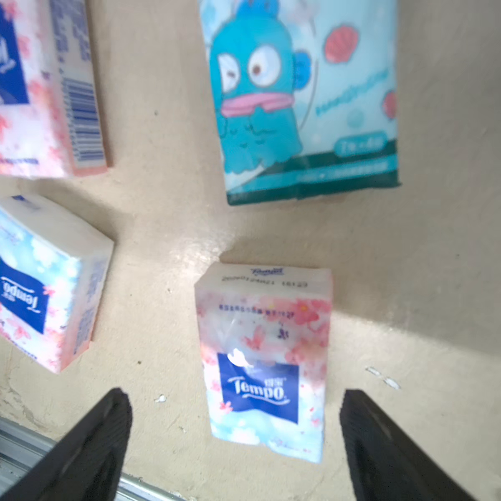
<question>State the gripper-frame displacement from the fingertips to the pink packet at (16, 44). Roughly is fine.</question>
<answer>8 centimetres to the left / 10 centimetres up / 5 centimetres forward</answer>
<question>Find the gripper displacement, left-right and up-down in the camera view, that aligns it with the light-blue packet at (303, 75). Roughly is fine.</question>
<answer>2 centimetres to the right / 9 centimetres up</answer>
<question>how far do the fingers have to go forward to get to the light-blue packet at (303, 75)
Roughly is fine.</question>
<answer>3 centimetres</answer>
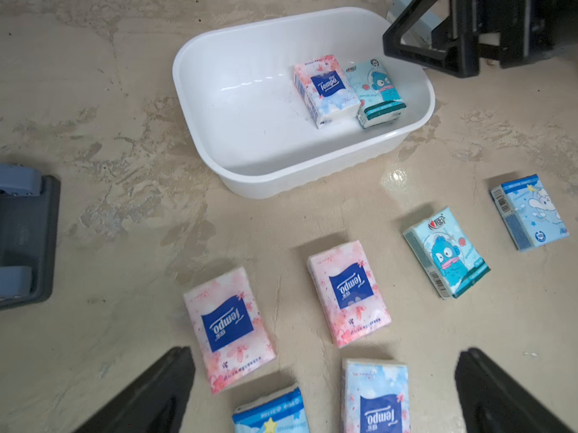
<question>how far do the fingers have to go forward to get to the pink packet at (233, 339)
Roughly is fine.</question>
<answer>8 centimetres</answer>
